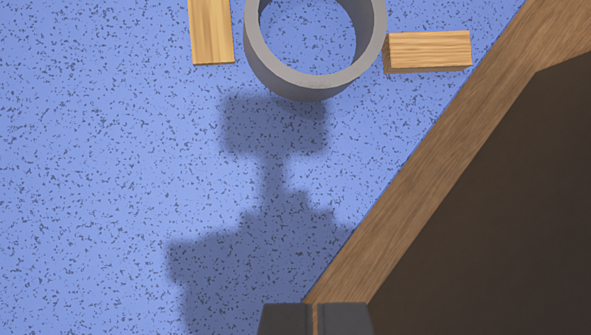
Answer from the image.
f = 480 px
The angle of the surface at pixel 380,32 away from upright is 90°.
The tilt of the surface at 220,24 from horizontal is 0°.
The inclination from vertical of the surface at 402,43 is 90°.
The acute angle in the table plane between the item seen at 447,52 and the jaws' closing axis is 3°.
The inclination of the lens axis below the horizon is 82°.
